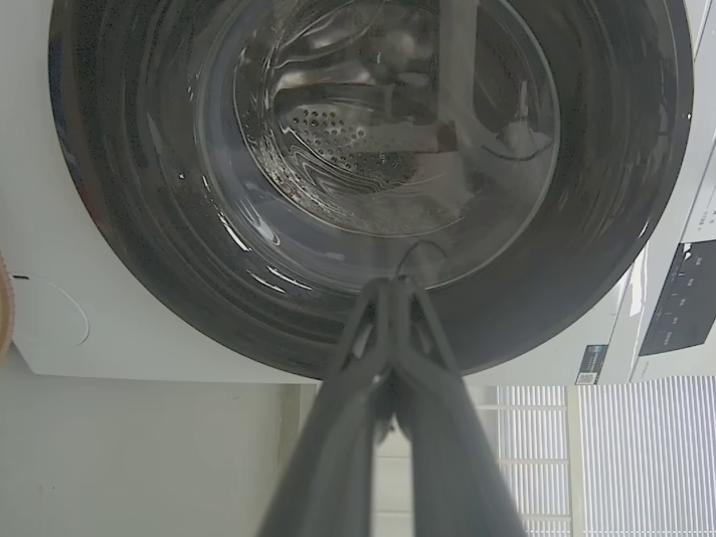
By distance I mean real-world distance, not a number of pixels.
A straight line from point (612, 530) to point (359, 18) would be 234.8 centimetres long.
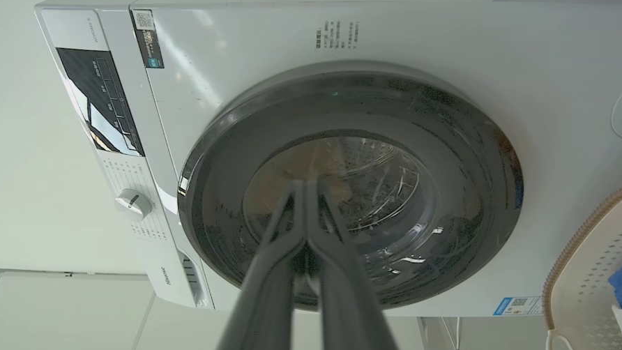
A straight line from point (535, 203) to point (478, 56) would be 27.2 centimetres long.
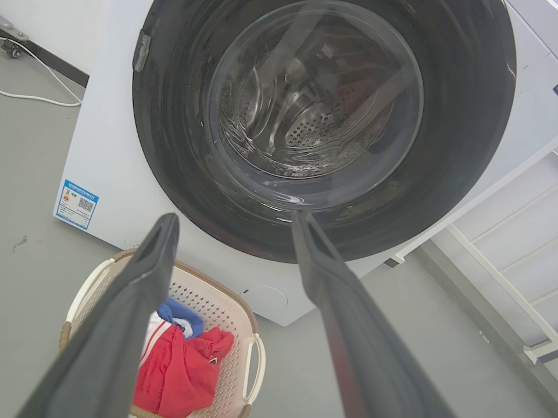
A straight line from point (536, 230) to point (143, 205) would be 201.8 centimetres long.
